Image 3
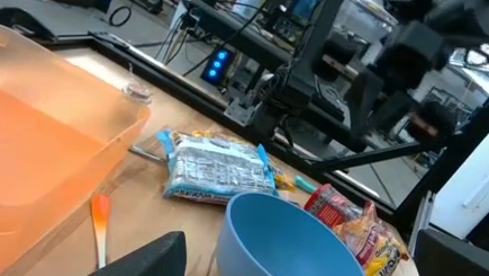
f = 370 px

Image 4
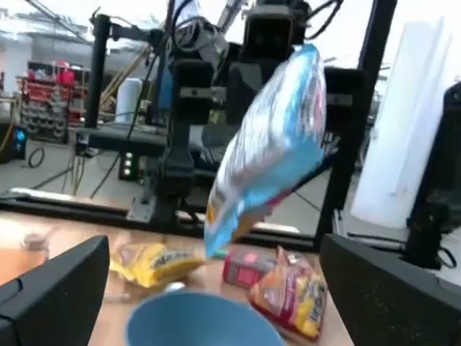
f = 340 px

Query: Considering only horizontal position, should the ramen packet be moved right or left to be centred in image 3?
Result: left
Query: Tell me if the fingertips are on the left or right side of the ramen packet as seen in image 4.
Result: right
